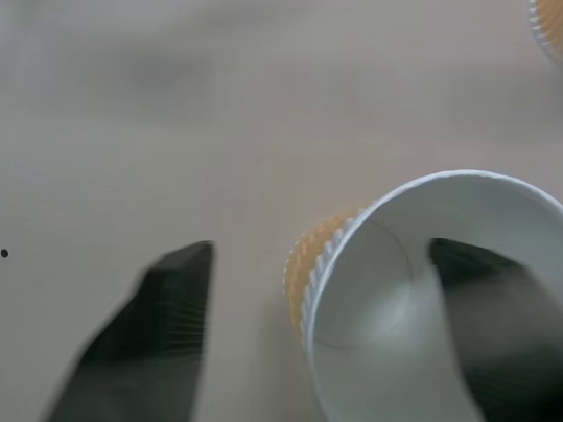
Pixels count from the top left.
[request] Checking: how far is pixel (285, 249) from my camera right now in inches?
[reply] About 6.5 inches.
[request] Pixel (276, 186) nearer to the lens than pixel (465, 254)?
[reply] no
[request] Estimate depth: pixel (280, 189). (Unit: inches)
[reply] Approximately 6.6 inches.
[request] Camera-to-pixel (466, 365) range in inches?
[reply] Close to 3.1 inches.
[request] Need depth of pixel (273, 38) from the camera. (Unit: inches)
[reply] 6.7 inches from the camera.
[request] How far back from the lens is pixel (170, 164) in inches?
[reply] 6.3 inches or so.
